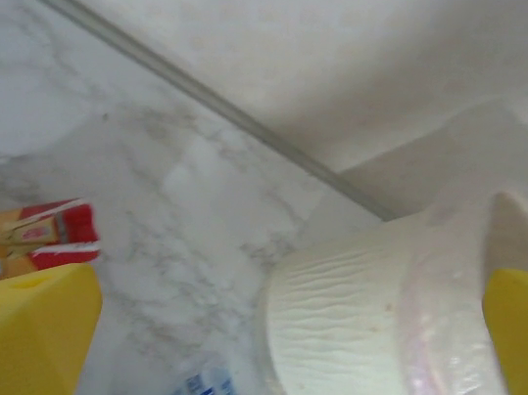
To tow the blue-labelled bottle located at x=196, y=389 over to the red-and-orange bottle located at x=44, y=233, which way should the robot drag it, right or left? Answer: Left
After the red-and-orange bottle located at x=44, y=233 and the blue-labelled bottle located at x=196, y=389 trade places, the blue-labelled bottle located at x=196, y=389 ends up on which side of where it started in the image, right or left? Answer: Left
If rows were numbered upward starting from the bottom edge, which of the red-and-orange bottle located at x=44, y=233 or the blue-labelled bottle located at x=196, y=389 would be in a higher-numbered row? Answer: The red-and-orange bottle
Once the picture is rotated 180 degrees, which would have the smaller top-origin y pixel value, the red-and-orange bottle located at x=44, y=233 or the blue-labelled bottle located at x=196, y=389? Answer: The blue-labelled bottle
